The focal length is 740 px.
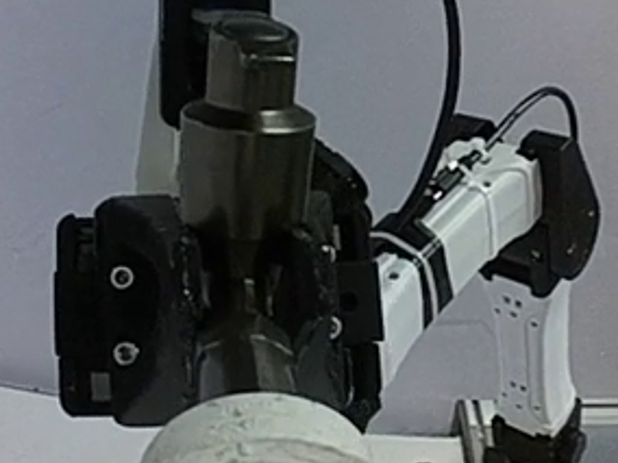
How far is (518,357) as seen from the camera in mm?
594

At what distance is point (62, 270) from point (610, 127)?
27.63 inches

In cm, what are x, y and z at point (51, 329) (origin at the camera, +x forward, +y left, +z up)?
(91.7, 33.1, -13.2)

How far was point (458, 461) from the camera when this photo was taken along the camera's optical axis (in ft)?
2.745

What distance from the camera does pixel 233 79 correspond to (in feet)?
0.485

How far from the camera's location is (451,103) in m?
0.441

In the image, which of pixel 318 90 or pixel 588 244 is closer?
pixel 588 244

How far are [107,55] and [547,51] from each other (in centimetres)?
48.4

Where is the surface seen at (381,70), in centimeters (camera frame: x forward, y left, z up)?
(77.2, -7.8, 17.0)

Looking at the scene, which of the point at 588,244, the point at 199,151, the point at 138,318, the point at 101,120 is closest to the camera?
the point at 199,151

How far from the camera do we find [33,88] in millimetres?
807

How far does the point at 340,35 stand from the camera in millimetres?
763

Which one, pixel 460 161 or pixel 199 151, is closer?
pixel 199 151

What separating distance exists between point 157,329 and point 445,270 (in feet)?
0.788

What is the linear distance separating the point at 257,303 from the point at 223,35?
0.056 metres

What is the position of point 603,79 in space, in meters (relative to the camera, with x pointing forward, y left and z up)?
(0.756, -0.325, 0.159)

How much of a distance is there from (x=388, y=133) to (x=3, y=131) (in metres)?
0.454

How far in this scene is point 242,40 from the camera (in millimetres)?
148

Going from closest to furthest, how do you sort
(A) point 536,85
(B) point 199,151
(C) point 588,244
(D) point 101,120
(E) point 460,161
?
1. (B) point 199,151
2. (E) point 460,161
3. (C) point 588,244
4. (A) point 536,85
5. (D) point 101,120

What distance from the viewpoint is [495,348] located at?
0.883m

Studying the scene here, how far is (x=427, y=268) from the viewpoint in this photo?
15.58 inches

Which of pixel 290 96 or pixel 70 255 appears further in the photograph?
pixel 70 255

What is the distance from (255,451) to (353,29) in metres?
0.720
